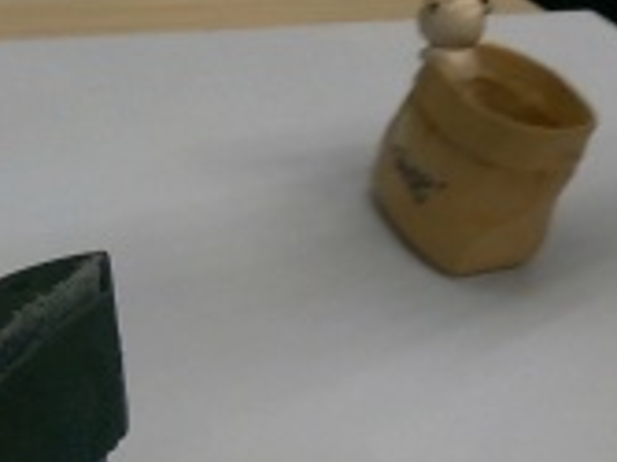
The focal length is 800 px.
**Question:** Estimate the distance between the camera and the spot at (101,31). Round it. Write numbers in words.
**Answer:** forty-seven centimetres

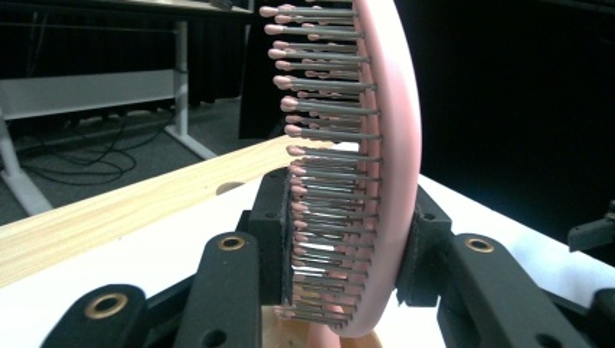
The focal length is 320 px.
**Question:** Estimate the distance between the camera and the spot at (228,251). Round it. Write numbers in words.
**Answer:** seven centimetres

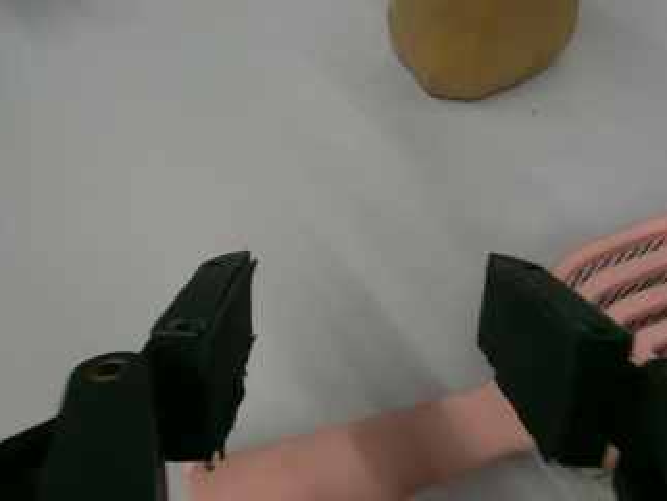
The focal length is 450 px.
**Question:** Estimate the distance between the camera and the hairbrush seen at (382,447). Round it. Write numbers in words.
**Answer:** thirteen centimetres

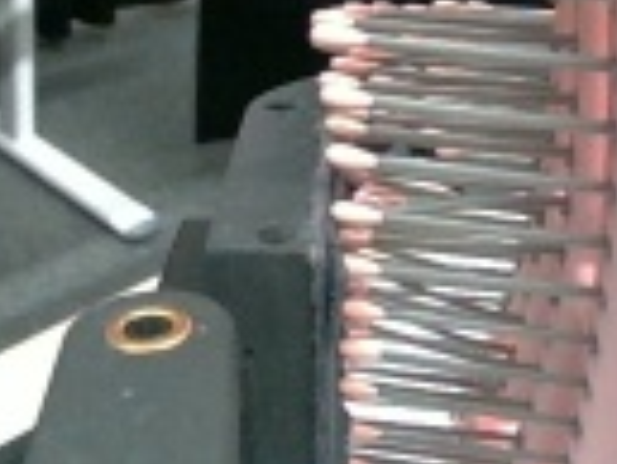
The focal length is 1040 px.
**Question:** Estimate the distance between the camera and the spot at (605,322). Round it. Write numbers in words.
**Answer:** eight centimetres

